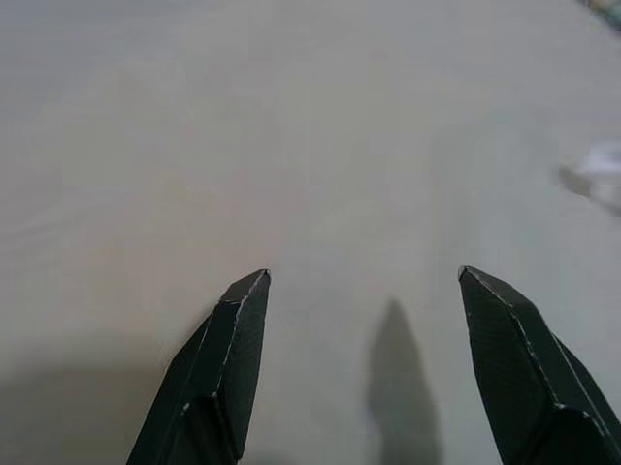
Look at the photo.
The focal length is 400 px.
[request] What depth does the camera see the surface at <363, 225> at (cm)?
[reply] Approximately 15.3 centimetres.
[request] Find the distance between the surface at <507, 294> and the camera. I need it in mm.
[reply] Approximately 85 millimetres.
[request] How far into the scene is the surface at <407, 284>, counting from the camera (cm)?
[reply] Approximately 13.8 centimetres.
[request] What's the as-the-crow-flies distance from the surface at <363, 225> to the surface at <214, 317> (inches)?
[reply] Approximately 3.3 inches.
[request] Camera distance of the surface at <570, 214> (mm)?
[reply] Approximately 183 millimetres.
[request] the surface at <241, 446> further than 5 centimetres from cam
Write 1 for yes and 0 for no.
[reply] 1
